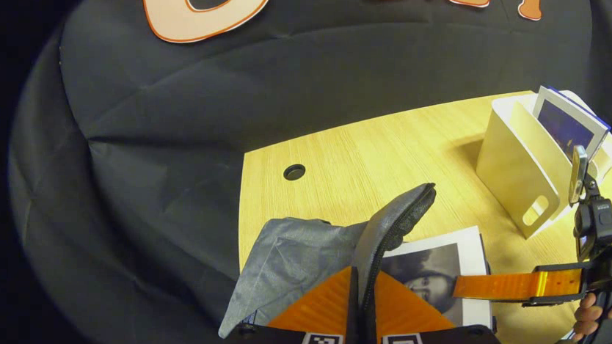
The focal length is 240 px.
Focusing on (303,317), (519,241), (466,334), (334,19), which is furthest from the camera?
(334,19)

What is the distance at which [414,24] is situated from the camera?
0.433 meters

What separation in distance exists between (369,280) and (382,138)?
569 millimetres

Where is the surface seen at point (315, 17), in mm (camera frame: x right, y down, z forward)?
(-3, -386, 418)

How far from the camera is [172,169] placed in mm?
701

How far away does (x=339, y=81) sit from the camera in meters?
0.571

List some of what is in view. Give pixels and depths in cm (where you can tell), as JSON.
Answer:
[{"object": "white bookshelf", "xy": [520, 169], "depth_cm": 29.6}, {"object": "wooden table", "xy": [366, 155], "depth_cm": 58.9}, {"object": "book", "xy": [439, 265]}]

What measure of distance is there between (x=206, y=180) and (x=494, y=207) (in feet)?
2.785

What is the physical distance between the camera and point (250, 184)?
627 millimetres

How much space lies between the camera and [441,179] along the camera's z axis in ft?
1.548

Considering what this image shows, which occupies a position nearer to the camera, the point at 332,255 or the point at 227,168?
the point at 332,255

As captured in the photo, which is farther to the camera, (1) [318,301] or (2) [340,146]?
(2) [340,146]

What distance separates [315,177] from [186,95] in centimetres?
42.3

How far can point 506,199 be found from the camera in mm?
355

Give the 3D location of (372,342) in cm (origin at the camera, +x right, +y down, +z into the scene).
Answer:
(2.0, 7.3, 6.4)

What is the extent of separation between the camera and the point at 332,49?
0.493 m

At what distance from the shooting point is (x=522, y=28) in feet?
1.238

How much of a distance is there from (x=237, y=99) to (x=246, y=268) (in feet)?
1.488
